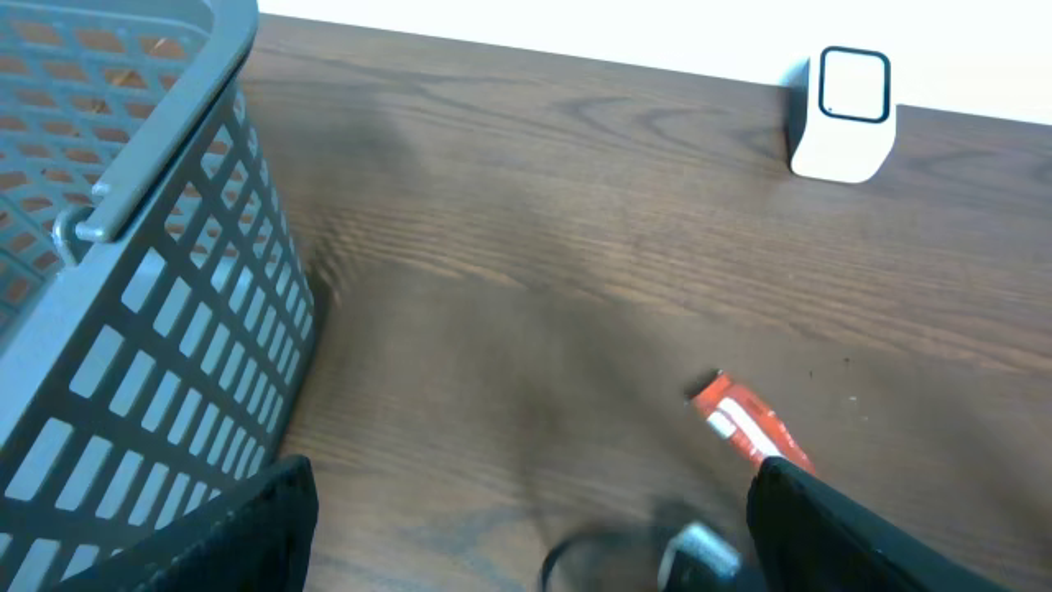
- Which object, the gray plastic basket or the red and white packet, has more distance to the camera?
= red and white packet
